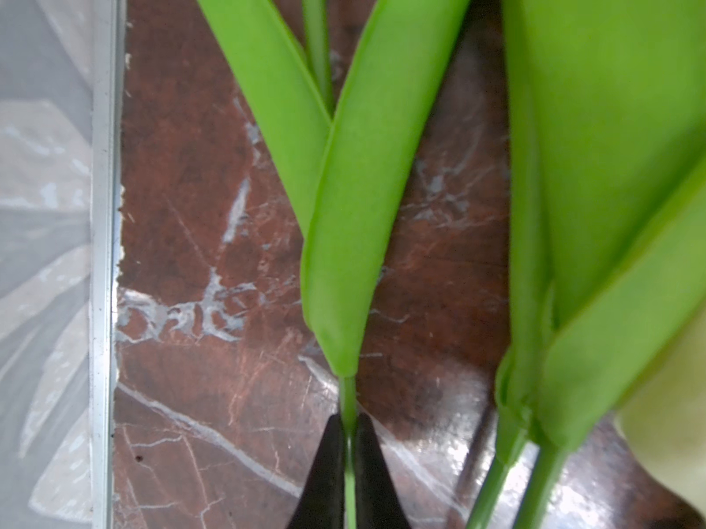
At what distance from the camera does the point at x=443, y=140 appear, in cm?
about 7.2 centimetres
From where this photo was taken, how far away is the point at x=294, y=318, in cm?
about 9.4 centimetres
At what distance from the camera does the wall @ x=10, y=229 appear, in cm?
about 14.1 centimetres
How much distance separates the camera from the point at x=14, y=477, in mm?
about 181 millimetres
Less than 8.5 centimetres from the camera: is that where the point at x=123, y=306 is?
no
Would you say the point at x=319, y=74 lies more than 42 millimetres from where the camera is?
yes
